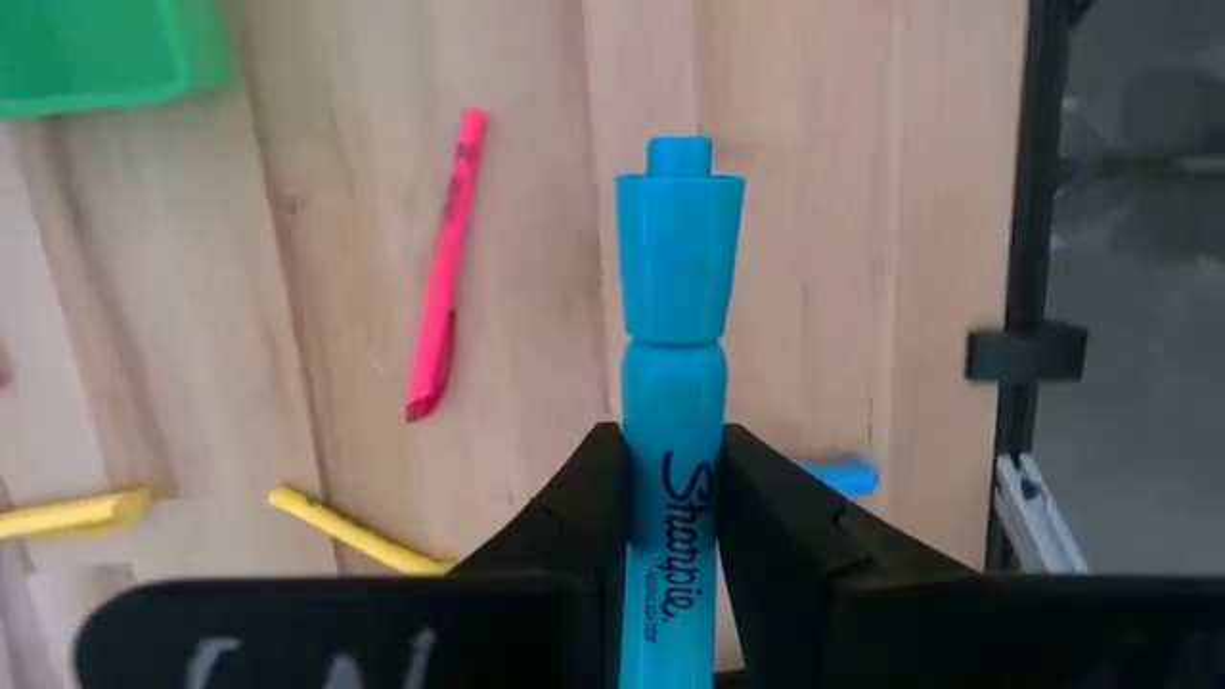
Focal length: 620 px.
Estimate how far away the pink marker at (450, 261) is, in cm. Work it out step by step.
Actual size: about 13.6 cm
Endpoints: (420, 418), (480, 112)
Size in pixels = sqrt((480 - 420)^2 + (418 - 112)^2) = 312 px
Depth = focal length * actual size / size in pixels = 620 * 13.6 / 312 = 27.0 cm
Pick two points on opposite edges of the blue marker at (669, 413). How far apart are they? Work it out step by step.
Actual size: about 1.5 cm
Endpoints: (623, 413), (722, 413)
Size in pixels = 722 - 623 = 99 px
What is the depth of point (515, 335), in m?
0.28
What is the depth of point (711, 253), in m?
0.09
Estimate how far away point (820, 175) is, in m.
0.28
